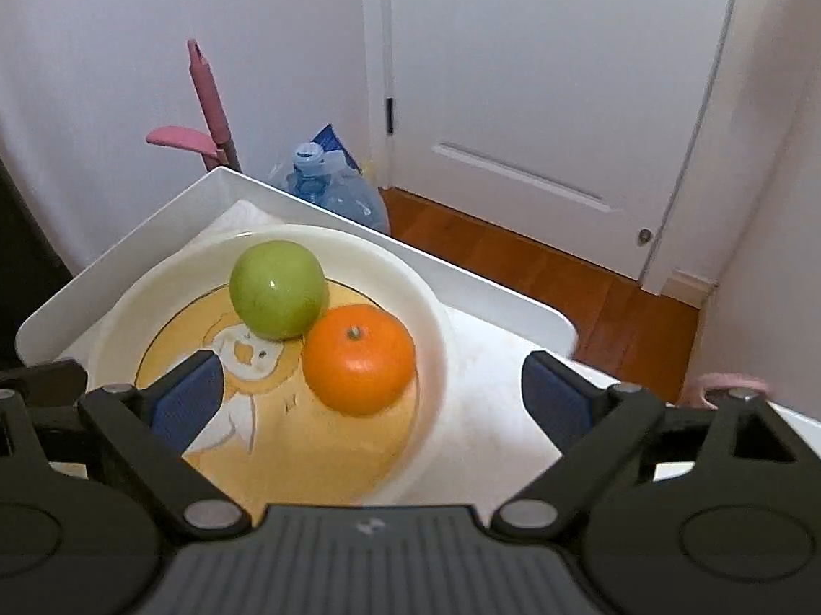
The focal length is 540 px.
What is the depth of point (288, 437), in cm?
26.3
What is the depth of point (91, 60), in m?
0.71
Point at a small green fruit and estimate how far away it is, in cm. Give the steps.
Pixel: (279, 290)
Edge pixels: (262, 242), (294, 337)
Size in pixels = sqrt((294 - 262)**2 + (337 - 242)**2) = 100 px
Physical size ~ 5.4 cm
Depth = focal length * physical size / size in pixels = 540 * 5.4 / 100 = 29.2 cm
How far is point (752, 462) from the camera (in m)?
0.06
